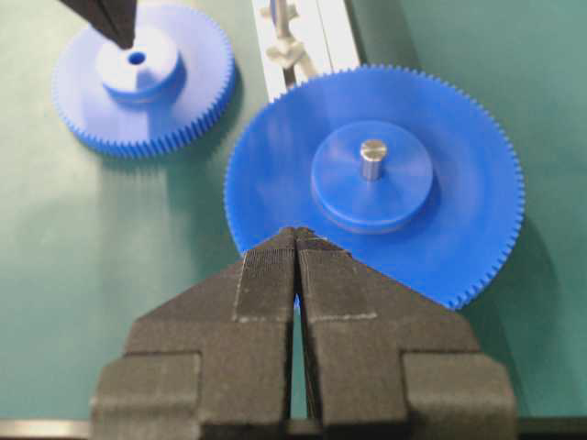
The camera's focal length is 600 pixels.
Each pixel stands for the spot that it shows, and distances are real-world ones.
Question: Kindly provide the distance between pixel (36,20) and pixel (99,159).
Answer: 130mm.

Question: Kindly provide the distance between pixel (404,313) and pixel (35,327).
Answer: 270mm.

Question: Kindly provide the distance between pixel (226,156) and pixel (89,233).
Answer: 89mm.

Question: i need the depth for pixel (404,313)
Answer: 95mm.

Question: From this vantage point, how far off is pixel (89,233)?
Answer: 336mm.

